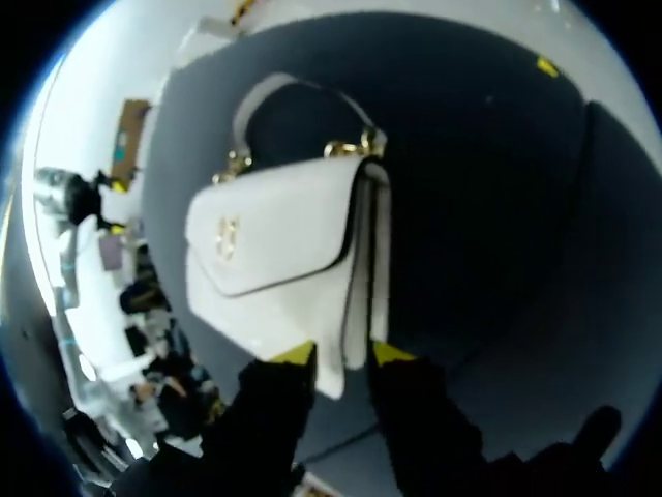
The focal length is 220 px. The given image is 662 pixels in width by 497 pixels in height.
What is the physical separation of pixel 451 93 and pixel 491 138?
4.0cm

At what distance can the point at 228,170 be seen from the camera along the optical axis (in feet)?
0.743

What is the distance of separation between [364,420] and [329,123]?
272mm

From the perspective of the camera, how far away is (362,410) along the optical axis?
0.575 ft

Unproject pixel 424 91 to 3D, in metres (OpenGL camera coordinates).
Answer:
(0.056, 0.111, -0.109)

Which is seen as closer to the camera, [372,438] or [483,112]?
[483,112]

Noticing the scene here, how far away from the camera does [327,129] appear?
152mm

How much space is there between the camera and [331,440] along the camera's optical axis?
0.211m

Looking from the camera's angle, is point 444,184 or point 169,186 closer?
point 444,184

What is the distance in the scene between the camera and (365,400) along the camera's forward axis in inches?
6.73

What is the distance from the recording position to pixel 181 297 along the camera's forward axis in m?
0.399

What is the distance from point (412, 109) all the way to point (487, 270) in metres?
0.113

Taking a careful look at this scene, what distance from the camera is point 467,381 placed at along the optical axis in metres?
0.122

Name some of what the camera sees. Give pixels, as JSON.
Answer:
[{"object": "bag", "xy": [279, 269]}]

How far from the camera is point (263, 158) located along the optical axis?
19.3cm

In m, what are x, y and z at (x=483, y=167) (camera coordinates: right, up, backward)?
(0.084, 0.053, -0.102)

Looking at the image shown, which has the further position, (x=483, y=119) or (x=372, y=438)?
(x=372, y=438)

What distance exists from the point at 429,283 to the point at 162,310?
141.33 inches
